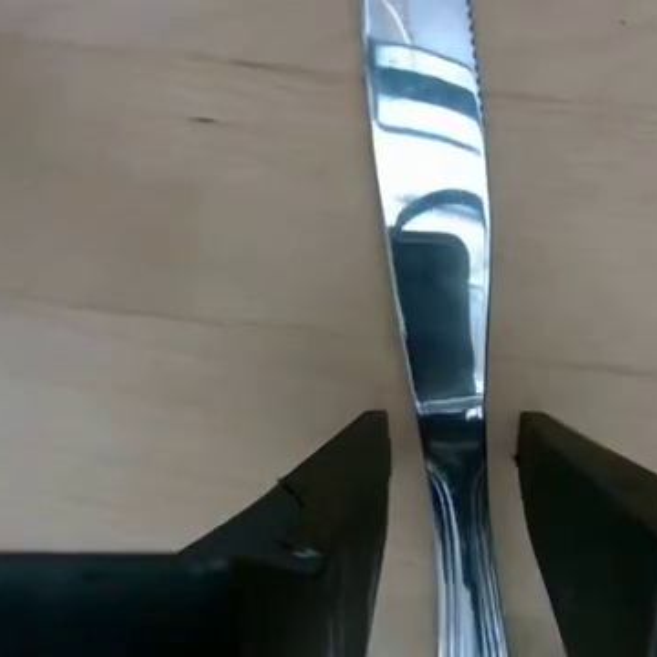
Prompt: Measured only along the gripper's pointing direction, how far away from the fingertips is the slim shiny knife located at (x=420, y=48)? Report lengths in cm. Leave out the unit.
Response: 1.0

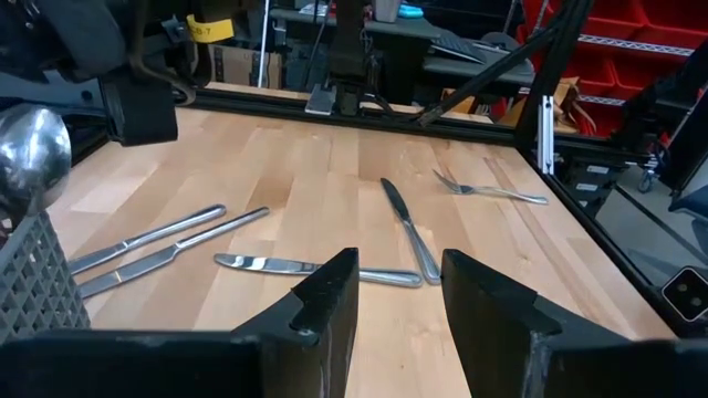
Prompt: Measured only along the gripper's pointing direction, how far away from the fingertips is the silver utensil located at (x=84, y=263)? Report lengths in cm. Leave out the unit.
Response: 20.1

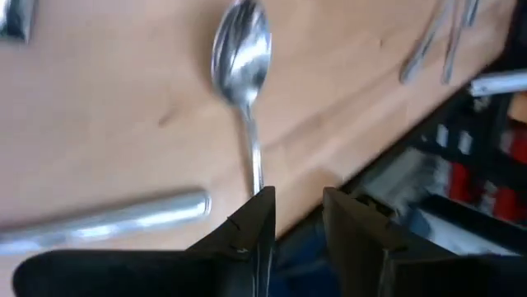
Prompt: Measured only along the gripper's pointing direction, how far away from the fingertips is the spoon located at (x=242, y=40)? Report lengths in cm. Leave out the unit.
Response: 4.8

